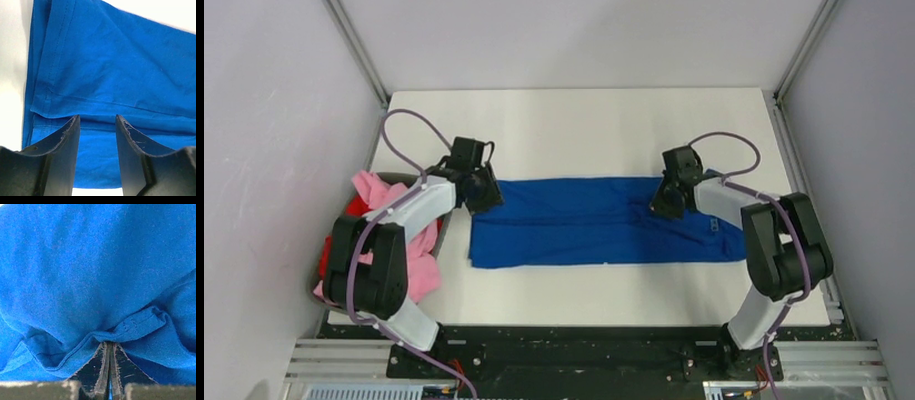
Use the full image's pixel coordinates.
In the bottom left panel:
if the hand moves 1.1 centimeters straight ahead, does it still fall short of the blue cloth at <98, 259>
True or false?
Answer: True.
